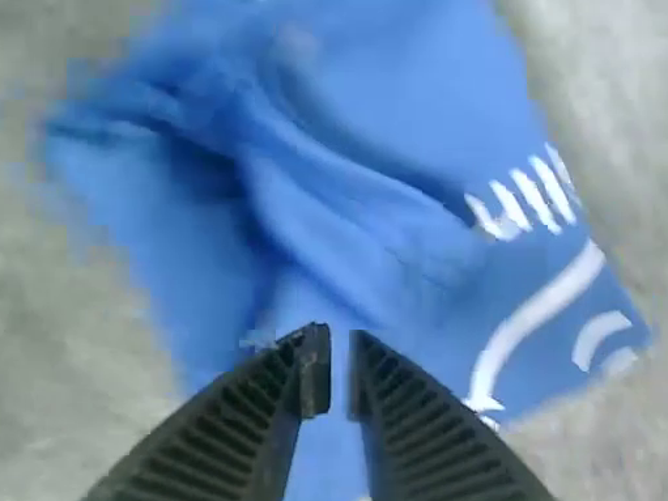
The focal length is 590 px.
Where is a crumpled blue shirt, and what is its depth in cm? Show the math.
Position in the image: (334, 166)
Edge pixels: (146, 290), (525, 95)
Span in pixels = sqrt((525 - 146)^2 + (290 - 95)^2) = 426 px
True span ≈ 14.1 cm
Depth = focal length * true span / span in pixels = 590 * 14.1 / 426 = 19.5 cm
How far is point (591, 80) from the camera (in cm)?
18.7
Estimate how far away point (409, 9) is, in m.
0.177
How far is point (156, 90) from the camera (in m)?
0.182
